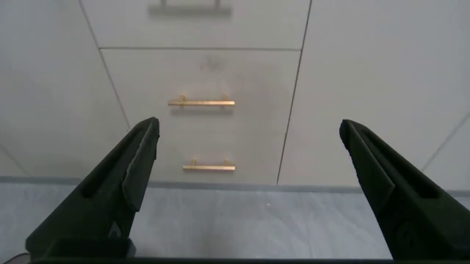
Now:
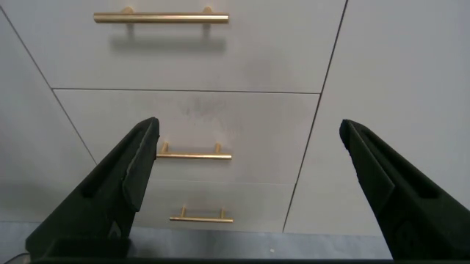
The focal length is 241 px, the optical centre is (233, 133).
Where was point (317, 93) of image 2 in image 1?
[298, 50]
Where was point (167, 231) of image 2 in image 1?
[178, 190]
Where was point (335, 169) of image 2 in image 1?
[317, 119]
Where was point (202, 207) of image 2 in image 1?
[209, 159]
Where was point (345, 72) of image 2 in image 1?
[317, 33]
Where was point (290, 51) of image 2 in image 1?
[276, 16]
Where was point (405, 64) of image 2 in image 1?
[359, 26]
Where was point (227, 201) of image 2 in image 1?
[230, 152]
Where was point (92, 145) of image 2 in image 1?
[125, 97]
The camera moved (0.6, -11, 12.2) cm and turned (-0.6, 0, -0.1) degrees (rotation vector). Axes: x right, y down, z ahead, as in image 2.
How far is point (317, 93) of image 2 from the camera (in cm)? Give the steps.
In image 1: (298, 50)
Lens distortion: small
With the camera's turn undone = (298, 50) rotated by (0.6, 0, 0.1) degrees = (298, 47)
Shift in y = 47 − 93 = -46 px
Pixels from centre = 47 − 133 = -86 px
Depth = (focal length × move down − pixels from centre × move ahead) ÷ shift = (241 × (-11) − (-86) × 12.2) ÷ (-46) = (-2651 − (-1049.2)) ÷ (-46) = -1601.8 ÷ (-46) = 34.8 cm
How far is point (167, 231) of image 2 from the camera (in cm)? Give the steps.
In image 1: (178, 190)
Lens distortion: small
With the camera's turn undone = (178, 190) rotated by (0.6, 0, 0.1) degrees = (178, 187)
Shift in y = 187 − 231 = -44 px
Pixels from centre = 187 − 133 = 54 px
Depth = (focal length × move down − pixels from centre × move ahead) ÷ shift = (241 × (-11) − 54 × 12.2) ÷ (-44) = (-2651 − 658.8) ÷ (-44) = -3309.8 ÷ (-44) = 75.2 cm
